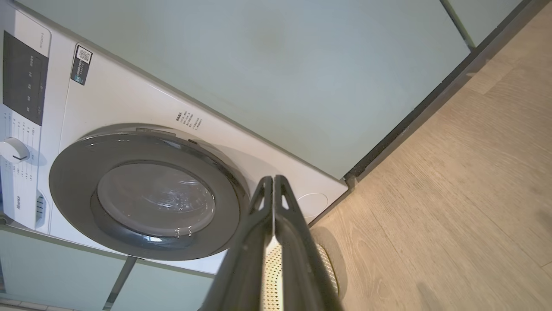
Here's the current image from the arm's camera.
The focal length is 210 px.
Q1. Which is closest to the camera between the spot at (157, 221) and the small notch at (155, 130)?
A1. The small notch at (155, 130)

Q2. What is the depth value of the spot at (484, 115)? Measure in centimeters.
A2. 44.6 cm

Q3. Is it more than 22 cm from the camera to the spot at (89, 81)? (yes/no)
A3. Yes

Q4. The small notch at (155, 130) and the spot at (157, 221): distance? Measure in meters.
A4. 0.348 m

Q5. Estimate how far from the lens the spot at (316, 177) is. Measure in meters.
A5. 0.586 m

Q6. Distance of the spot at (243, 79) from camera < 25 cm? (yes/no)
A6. No

